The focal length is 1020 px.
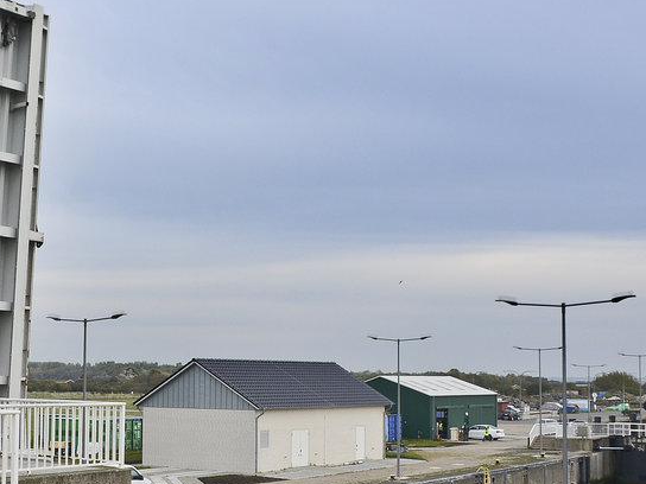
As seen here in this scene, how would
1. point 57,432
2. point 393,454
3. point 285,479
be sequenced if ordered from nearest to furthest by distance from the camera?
point 57,432 < point 285,479 < point 393,454

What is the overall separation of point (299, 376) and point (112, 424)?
37.3 m

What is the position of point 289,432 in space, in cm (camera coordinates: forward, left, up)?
(4605, 153, -862)

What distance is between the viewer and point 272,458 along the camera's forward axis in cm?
4482

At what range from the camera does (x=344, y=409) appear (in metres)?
50.3

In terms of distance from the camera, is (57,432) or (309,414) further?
(309,414)

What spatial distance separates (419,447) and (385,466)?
15.0 m

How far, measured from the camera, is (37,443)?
13197 mm

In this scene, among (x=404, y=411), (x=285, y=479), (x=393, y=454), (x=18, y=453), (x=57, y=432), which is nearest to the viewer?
(x=18, y=453)

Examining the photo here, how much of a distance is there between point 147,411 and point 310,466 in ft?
26.3

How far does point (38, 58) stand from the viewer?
16.1m

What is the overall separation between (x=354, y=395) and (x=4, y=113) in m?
38.1

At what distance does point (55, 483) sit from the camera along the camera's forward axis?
11946 millimetres

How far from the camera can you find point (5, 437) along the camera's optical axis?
10.4m

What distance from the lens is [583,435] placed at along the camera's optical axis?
6268 centimetres

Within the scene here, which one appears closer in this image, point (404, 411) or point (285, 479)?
point (285, 479)

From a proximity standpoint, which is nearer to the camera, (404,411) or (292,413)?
(292,413)

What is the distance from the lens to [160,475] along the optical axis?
136 ft

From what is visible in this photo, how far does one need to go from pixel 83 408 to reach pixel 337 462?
124ft

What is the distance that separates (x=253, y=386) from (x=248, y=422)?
2121 mm

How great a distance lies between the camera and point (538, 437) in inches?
2704

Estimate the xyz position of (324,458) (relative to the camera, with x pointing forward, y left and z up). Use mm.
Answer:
(48577, -71, -10312)

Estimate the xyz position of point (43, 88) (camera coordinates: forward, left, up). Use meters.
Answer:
(16.26, 4.52, 2.50)
